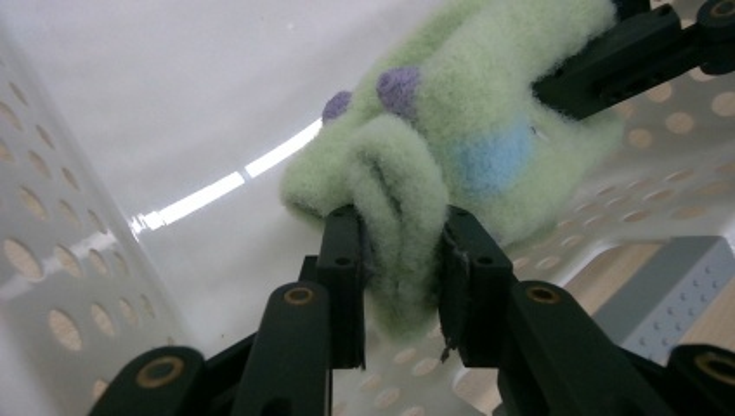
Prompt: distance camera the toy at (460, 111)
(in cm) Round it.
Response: Looks like 9 centimeters.

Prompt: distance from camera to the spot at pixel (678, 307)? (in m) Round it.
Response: 0.09 meters.

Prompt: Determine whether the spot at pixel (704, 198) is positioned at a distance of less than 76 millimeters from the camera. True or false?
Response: false

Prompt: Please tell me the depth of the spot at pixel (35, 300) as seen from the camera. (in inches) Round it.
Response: About 3 inches from the camera.

